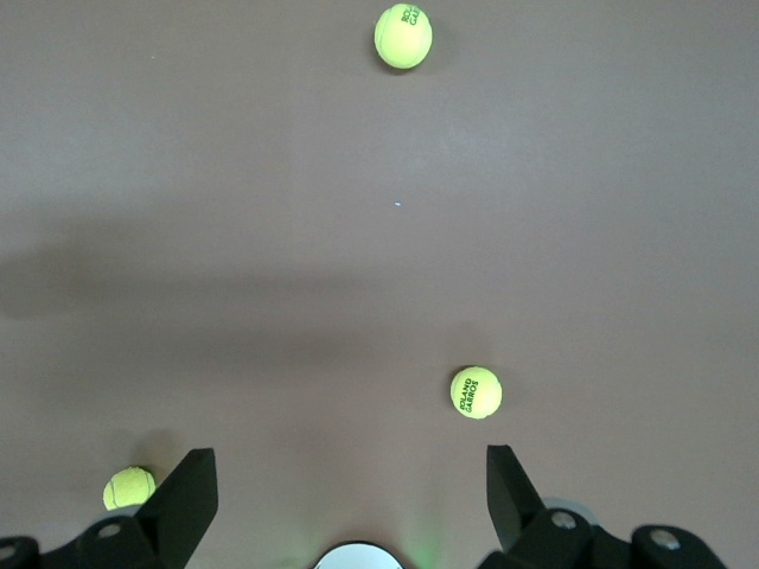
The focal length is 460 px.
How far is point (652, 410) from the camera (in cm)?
66.3
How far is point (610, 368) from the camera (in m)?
0.651
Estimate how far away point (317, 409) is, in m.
0.671
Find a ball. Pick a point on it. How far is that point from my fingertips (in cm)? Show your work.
Where the fingertips would meet: pixel (352, 453), depth: about 16.4 cm
Ball: pixel (401, 30), depth: about 51.9 cm
Forward = object depth - fingertip depth = 51.9 - 16.4 = 35.5 cm
Right of the fingertips: about 3.3 cm
Down from the fingertips: about -35.2 cm
Distance = sqrt(forward^2 + right^2 + down^2) = sqrt(35.5^2 + 3.3^2 + (-35.2)^2) = 50.1 cm
